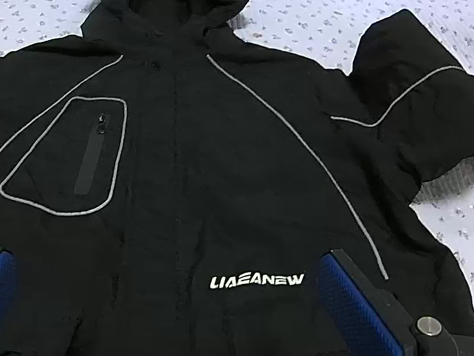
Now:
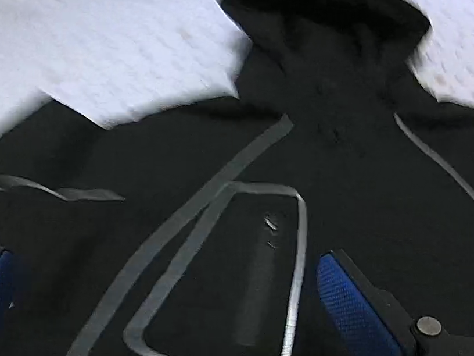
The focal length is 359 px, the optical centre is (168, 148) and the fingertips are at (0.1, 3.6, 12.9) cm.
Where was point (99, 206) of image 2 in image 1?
out of view
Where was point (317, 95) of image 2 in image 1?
[147, 40]
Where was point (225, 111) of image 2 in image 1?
[73, 50]
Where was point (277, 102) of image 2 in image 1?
[115, 44]
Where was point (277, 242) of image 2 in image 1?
[106, 130]
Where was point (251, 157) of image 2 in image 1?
[90, 79]
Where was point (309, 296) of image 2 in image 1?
[128, 164]
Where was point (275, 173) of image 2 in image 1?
[109, 90]
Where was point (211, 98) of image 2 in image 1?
[63, 40]
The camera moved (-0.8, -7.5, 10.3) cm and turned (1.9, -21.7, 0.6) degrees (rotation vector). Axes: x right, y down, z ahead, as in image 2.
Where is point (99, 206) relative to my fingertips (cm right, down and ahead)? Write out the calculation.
Same point in image 1: out of view, so can't triangulate
Depth by eye ≈ 31.2 cm
Right of the camera ≈ -6.2 cm
Down from the camera ≈ 5.2 cm
From the fingertips = (right, down, depth) - fingertips = (-6.2, 5.2, 31.2) - (0.1, 3.6, 12.9) = (-6.3, 1.6, 18.3) cm
If I closed now, would that point be between the fingertips? no
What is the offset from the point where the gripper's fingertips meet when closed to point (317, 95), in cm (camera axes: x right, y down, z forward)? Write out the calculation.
Same point in image 1: (147, 40)
Lens distortion: noticeable, but triangulation still works here
Without the rotation = (147, 40) rotated by (-1.9, 21.7, -0.6) degrees = (285, 47)
Disparity in y = 47 - 95 = -48 px
Pixels from centre = 47 - 148 = -101 px
Depth = (focal length · move down - pixels from centre · move ahead) / disparity = (359 · (-7.5) - (-101) · 10.3) / (-48) = (-2692.5 - (-1040.3)) / (-48) = -1652.2 / (-48) = 34.4 cm
Right of the camera ≈ 15.3 cm
Down from the camera ≈ -5.4 cm
From the fingertips = (right, down, depth) - fingertips = (15.3, -5.4, 34.4) - (0.1, 3.6, 12.9) = (15.2, -9.0, 21.5) cm
If I closed now, would that point be between the fingertips? no
